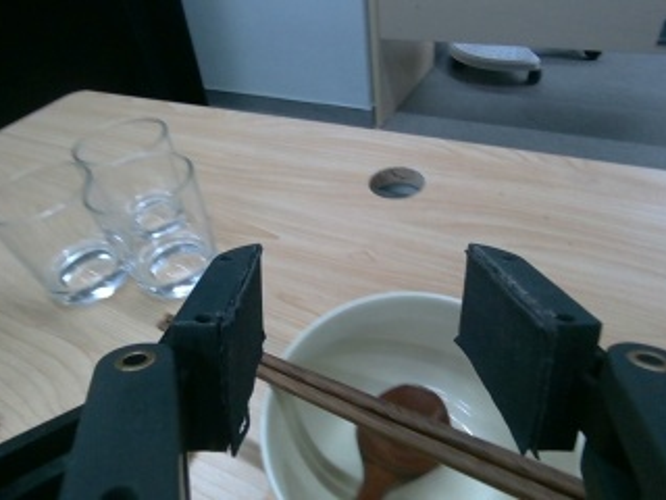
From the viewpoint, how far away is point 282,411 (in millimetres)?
189

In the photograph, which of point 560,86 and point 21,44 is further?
point 560,86

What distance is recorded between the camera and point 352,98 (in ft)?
5.479

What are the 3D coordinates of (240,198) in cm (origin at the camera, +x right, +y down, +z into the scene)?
(-8.6, -4.7, 41.6)

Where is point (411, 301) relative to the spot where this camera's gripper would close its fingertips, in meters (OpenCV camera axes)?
(0.030, 0.018, 0.105)

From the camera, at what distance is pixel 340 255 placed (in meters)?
0.345

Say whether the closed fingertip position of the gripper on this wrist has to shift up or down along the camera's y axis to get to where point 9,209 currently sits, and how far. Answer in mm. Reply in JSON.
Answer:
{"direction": "up", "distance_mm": 35}

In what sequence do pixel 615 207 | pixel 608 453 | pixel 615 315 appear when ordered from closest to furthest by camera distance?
1. pixel 608 453
2. pixel 615 315
3. pixel 615 207

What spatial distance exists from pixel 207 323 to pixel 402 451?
5.95 inches

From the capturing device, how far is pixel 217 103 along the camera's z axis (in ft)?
6.415

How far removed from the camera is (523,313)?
0.251 feet

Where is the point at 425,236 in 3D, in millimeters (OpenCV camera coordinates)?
(71, -10, 350)

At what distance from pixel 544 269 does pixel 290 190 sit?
223 mm

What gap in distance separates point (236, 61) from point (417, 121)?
2.505ft

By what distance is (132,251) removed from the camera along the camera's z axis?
11.69 inches

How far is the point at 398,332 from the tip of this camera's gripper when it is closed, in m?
0.120

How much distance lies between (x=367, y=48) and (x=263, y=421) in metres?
1.541

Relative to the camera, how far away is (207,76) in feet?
6.285

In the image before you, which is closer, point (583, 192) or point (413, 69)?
point (583, 192)

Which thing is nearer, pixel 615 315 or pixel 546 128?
pixel 615 315

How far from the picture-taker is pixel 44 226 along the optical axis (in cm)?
28.7

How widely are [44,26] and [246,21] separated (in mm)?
659

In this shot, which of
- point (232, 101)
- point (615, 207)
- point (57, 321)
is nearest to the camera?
point (57, 321)

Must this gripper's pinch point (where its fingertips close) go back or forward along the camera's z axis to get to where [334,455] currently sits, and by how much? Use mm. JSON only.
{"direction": "forward", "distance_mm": 108}

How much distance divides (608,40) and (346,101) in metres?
0.836

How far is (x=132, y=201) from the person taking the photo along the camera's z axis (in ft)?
1.125

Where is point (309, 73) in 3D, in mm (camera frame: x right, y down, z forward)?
(-90, -657, 1685)
